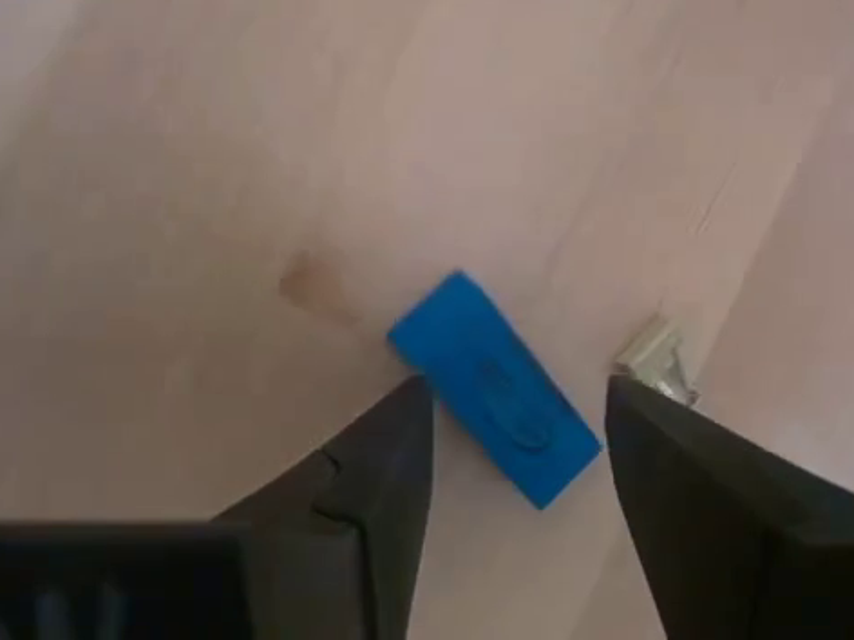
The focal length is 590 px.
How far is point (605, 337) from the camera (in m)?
0.133
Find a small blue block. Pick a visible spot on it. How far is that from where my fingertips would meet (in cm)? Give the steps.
Where the fingertips would meet: at (508, 414), depth ≈ 10.9 cm
Small blue block: at (456, 338), depth ≈ 11.7 cm
Ahead = object depth - fingertip depth = 11.7 - 10.9 = 0.8 cm
Right of the fingertips ≈ -0.9 cm
Down from the fingertips ≈ -1.4 cm
Straight-line distance = √(ahead² + right² + down²) = √(0.8² + (-0.9)² + (-1.4)²) = 1.8 cm
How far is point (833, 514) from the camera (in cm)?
6.2
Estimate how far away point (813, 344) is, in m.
0.155
